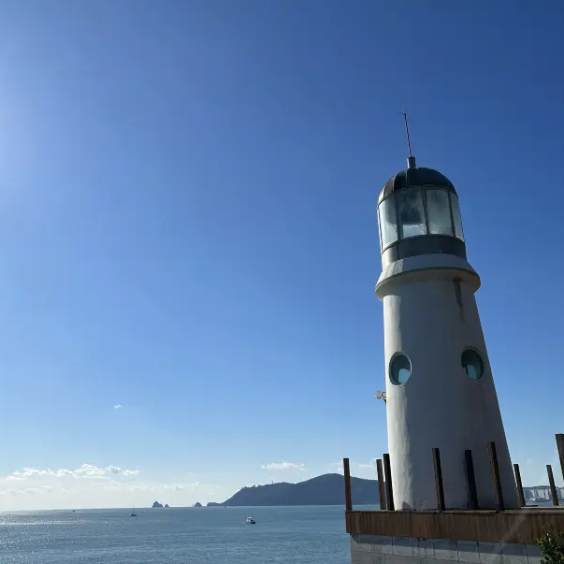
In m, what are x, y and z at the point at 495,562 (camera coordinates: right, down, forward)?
(4.47, 5.89, 11.28)

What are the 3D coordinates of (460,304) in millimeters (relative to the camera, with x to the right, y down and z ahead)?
(5217, 657, 15663)

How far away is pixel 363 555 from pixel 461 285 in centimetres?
799

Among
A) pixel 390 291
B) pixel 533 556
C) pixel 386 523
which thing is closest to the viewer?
pixel 533 556

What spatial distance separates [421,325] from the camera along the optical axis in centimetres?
1535

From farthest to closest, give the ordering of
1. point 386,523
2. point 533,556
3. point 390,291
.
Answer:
1. point 390,291
2. point 386,523
3. point 533,556

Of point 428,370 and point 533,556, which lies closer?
point 533,556

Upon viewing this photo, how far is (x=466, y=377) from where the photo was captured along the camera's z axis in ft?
48.5

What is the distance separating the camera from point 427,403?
1463cm

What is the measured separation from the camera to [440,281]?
15694 mm

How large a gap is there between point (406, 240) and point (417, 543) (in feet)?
27.5

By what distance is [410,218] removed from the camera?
16962mm

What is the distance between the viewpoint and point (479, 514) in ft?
38.6

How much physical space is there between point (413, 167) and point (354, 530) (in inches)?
444

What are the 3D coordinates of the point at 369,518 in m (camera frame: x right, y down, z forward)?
(2.36, 6.35, 14.38)

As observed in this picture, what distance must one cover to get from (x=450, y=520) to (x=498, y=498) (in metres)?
1.24

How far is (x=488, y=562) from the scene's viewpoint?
448 inches

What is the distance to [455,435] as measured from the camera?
14.2 m

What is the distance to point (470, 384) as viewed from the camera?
581 inches

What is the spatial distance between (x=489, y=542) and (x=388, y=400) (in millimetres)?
4990

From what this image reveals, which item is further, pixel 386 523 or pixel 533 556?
pixel 386 523

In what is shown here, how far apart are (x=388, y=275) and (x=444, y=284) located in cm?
167
